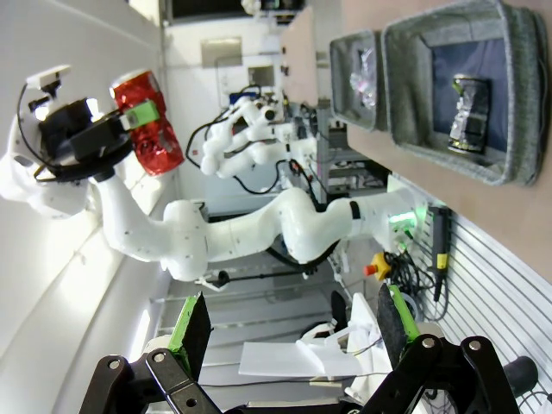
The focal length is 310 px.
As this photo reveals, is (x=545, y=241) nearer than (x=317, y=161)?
Yes

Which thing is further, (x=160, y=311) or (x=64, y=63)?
(x=160, y=311)

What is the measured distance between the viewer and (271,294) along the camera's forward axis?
4193mm

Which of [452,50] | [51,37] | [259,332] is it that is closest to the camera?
[452,50]

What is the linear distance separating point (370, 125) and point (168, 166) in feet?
1.62

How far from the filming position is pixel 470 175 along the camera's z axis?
0.34 m

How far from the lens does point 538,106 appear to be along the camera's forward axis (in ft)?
0.80

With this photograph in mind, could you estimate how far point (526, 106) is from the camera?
0.25 metres

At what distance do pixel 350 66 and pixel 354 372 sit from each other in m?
0.89

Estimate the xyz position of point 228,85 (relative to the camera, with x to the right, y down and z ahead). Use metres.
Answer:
(-0.811, -2.222, 5.133)

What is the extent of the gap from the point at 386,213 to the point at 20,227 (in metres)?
2.02

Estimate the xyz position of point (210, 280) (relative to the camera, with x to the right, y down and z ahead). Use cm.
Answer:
(-47.5, 48.6, 224.7)

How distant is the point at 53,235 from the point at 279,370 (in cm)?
191.2

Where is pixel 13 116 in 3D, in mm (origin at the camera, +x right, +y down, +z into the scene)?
(-1690, -634, 1456)

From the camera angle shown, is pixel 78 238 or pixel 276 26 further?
pixel 276 26

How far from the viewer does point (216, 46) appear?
4.84m

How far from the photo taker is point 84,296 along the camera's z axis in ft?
7.00

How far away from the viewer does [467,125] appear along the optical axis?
0.36 metres

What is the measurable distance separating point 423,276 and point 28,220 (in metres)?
2.17

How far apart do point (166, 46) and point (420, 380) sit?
19.198 ft

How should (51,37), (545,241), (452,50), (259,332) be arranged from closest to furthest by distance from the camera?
(545,241) < (452,50) < (51,37) < (259,332)

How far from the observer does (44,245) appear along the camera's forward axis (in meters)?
1.75

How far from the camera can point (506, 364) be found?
1.601 feet
